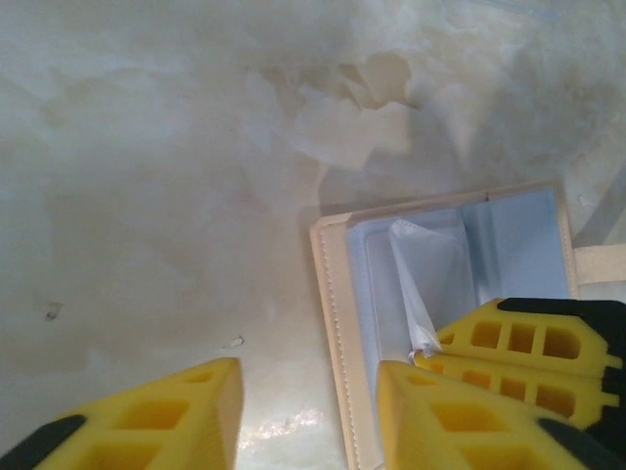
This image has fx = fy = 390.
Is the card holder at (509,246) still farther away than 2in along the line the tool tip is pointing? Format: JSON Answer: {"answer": true}
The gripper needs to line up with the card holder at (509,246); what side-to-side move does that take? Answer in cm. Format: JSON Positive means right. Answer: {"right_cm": 9.8}
